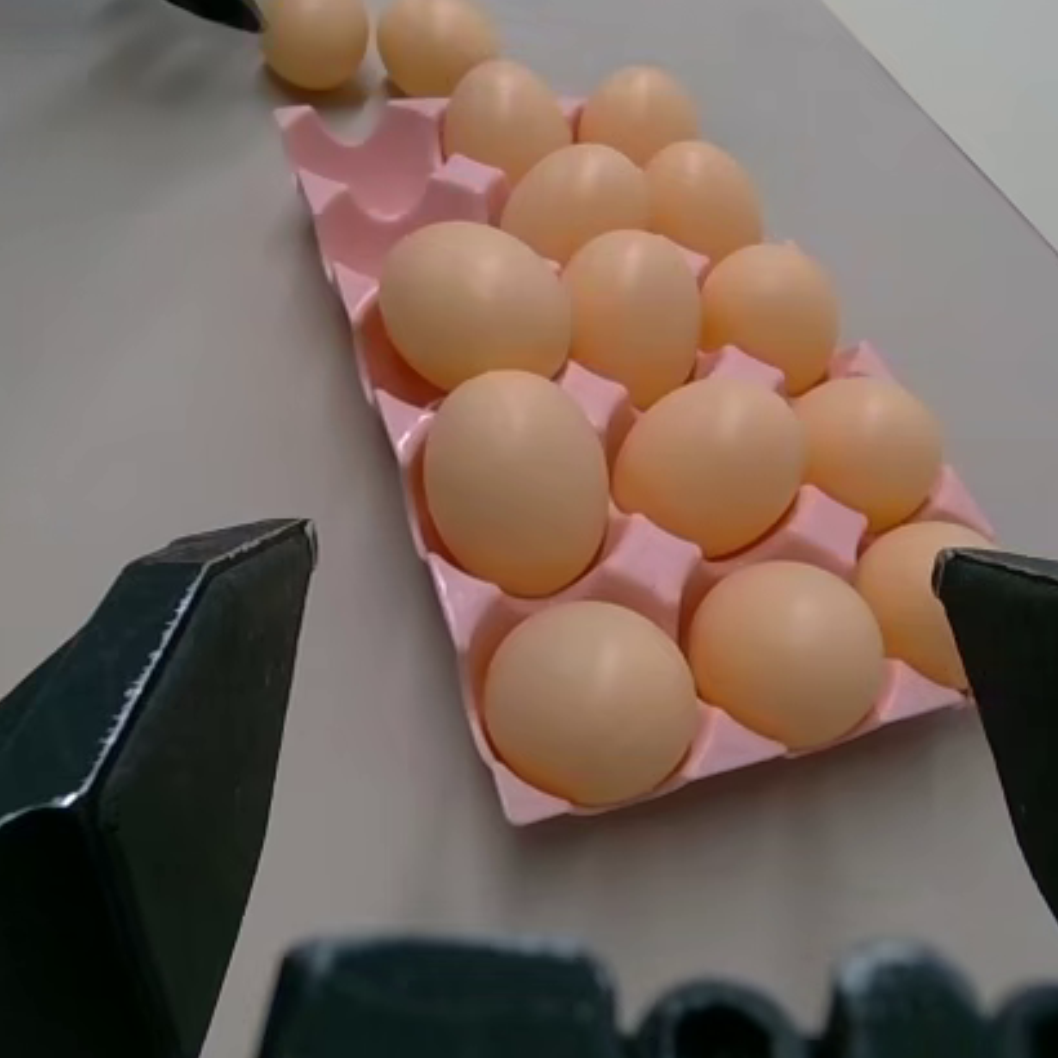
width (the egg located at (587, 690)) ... 1.6 inches.
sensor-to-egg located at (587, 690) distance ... 7.4 inches.
